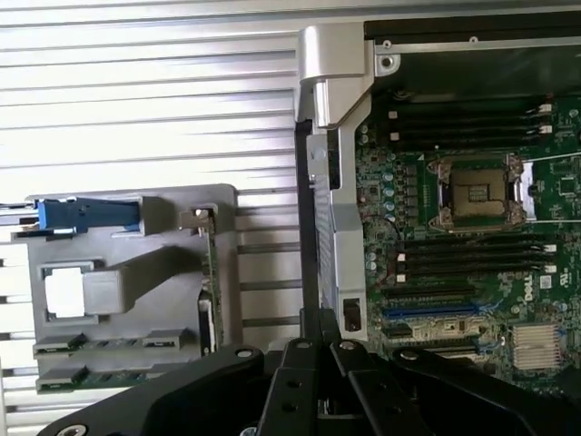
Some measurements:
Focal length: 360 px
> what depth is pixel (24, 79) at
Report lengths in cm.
37.2 cm
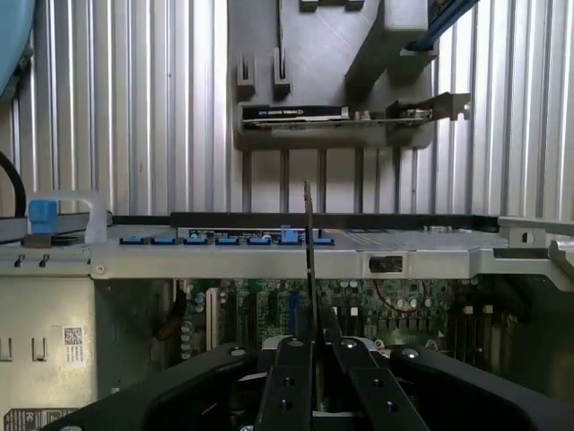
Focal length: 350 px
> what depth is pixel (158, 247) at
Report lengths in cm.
21.7 cm
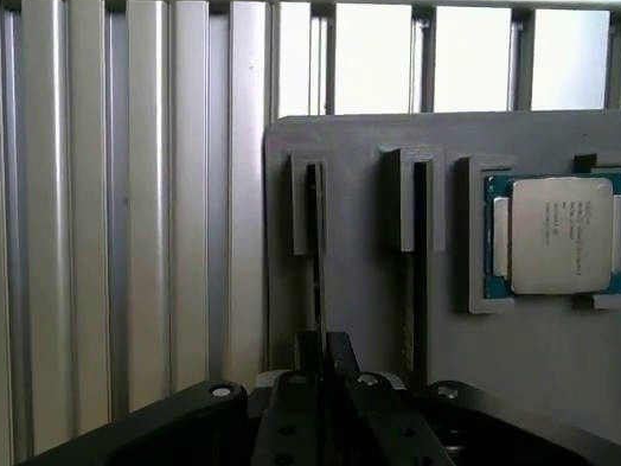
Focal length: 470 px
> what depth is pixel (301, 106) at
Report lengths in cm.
18.3 cm
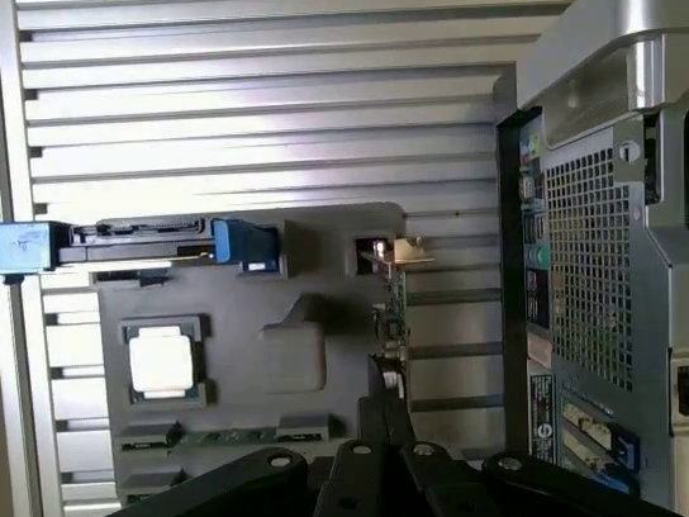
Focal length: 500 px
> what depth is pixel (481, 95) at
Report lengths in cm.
35.9 cm
